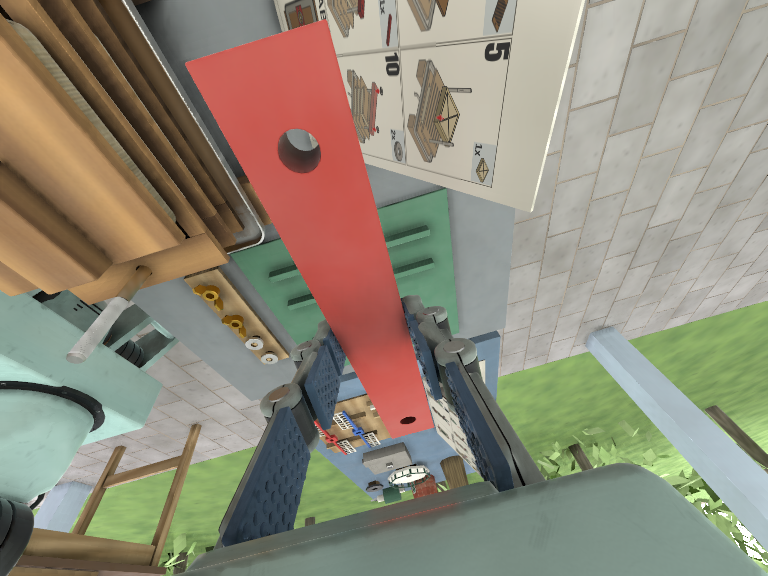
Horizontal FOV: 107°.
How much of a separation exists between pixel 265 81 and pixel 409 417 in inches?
10.16

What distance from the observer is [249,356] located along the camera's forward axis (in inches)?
24.45

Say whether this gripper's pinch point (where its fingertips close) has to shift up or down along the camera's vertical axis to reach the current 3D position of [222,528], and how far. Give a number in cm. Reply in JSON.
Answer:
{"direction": "down", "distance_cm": 2.6}

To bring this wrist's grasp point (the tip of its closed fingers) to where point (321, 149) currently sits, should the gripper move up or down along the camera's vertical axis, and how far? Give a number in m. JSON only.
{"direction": "up", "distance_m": 0.078}

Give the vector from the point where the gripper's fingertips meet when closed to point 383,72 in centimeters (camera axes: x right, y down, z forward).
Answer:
(0.6, -19.8, 5.4)

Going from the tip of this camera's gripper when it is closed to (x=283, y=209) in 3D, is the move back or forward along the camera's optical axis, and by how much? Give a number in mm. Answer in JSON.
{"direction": "back", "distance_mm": 57}

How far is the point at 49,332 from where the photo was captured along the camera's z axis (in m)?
0.364

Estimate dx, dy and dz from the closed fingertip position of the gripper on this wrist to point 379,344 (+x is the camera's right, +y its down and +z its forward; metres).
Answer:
(0.003, 0.006, 0.007)

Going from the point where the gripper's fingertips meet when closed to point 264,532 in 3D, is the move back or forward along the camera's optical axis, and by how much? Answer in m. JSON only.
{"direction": "back", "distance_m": 0.097}

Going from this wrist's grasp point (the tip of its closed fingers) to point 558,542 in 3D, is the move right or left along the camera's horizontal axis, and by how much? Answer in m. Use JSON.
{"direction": "right", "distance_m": 0.026}

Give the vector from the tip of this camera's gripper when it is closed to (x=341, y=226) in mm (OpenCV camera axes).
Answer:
(-12, -55, -48)

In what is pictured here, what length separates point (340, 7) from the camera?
0.223 meters

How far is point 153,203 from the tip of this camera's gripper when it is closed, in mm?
221

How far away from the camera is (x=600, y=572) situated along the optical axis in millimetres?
29

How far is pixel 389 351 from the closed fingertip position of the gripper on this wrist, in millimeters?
20

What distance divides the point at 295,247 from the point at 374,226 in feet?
0.116

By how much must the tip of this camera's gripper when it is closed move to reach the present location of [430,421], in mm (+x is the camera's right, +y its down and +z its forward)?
(49, 93, 92)

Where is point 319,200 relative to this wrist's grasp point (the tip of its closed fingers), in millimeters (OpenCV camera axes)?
(-19, -64, -57)

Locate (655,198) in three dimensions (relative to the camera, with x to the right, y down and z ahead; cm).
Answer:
(140.7, -46.4, 146.6)

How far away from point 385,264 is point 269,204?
0.056 metres
